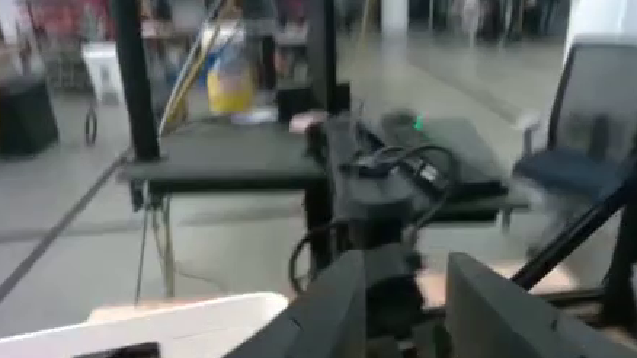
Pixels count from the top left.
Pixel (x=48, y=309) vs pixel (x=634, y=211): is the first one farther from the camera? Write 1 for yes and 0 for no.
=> 1
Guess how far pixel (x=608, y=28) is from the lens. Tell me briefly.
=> About 11.4 ft.
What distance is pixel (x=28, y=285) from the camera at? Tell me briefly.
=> 7.8 ft.
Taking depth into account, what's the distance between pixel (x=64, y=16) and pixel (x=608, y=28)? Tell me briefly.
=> Estimated: 15.5 ft.
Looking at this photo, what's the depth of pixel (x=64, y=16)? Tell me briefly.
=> 15.1 ft from the camera.
